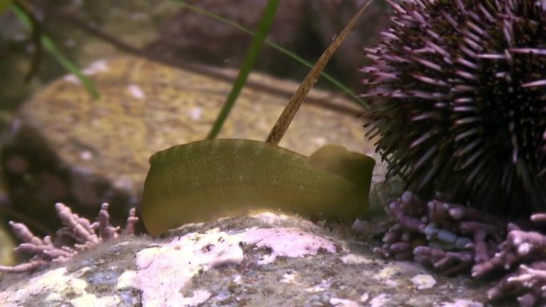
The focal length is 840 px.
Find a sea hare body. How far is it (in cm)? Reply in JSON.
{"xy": [252, 183], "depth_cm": 24.2}
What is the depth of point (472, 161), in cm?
21.5
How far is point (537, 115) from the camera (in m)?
0.210
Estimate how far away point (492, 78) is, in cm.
21.2
